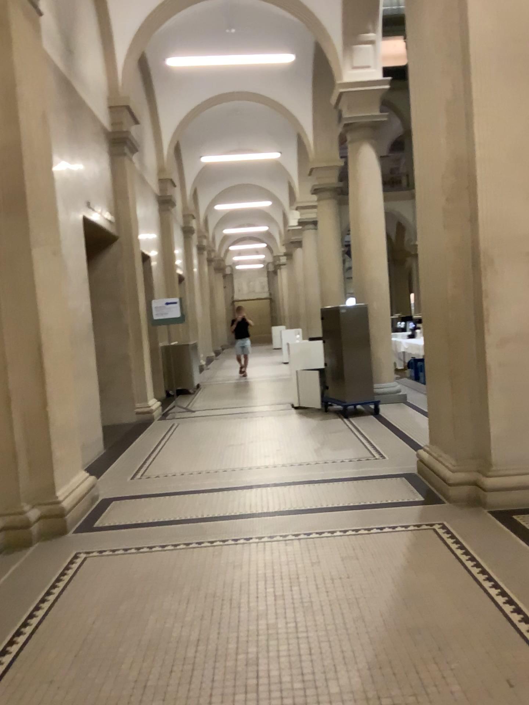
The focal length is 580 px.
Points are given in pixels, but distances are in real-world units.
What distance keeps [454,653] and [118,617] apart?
156 centimetres

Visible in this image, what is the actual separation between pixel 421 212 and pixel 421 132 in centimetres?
56

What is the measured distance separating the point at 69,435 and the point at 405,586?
9.17ft

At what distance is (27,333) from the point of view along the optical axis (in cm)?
412

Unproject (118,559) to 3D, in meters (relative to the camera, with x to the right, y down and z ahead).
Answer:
(-0.90, 1.28, 3.57)

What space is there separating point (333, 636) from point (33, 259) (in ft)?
10.5

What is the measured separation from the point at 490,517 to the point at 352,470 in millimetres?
1369

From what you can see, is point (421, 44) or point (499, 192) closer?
point (499, 192)

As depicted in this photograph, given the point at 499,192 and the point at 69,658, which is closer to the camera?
the point at 69,658

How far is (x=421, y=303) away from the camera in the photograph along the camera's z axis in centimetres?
449

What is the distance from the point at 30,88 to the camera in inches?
171

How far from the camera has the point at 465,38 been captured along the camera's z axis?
3973 millimetres

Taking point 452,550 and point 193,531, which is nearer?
point 452,550

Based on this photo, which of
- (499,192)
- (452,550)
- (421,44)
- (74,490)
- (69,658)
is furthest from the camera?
(74,490)

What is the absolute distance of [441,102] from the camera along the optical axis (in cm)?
407

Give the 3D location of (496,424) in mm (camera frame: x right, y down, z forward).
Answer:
(1558, 498, 3939)

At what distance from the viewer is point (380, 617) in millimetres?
2662

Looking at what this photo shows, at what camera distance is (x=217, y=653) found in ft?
8.13

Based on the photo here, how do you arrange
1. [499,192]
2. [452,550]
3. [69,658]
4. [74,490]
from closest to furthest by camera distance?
[69,658] < [452,550] < [499,192] < [74,490]

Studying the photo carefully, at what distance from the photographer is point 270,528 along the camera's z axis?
3855mm

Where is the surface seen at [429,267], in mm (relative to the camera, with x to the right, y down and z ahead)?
(1217, -617, 4316)

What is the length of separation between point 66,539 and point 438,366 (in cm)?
295

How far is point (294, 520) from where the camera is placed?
3967 mm
